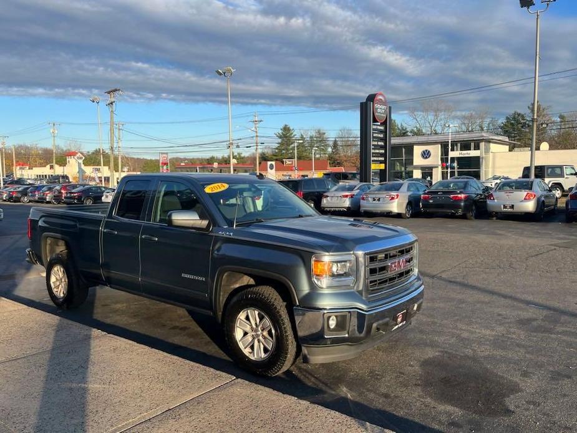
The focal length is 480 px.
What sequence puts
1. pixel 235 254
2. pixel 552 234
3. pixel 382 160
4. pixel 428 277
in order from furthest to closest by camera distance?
pixel 382 160 > pixel 552 234 > pixel 428 277 > pixel 235 254

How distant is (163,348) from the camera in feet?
17.0

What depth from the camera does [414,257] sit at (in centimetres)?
482

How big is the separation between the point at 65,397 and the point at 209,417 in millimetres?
1214

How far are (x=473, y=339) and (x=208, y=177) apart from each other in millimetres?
3410

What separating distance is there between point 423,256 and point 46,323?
751cm

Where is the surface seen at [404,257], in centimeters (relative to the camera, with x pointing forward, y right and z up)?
(456, 111, -39)

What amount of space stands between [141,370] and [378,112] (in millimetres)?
23344

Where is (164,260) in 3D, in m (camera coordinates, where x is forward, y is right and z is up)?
(5.02, -1.31, -0.46)

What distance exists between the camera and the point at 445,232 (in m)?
14.0

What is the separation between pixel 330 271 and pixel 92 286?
3894 millimetres

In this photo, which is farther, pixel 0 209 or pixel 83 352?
pixel 0 209

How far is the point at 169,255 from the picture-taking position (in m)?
4.97

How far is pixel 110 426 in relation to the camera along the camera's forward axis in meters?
3.22

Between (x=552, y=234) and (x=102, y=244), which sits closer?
(x=102, y=244)

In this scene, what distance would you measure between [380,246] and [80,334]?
10.7 ft

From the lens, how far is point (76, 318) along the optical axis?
6.36 meters

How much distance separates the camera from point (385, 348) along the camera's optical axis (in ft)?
16.4

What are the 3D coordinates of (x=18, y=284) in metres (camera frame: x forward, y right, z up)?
(8.52, -4.83, -1.22)

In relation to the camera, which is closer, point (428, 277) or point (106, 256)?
point (106, 256)

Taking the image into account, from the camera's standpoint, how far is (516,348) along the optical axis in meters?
4.91

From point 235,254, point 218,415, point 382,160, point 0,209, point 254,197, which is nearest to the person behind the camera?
point 218,415

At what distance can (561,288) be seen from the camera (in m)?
7.37
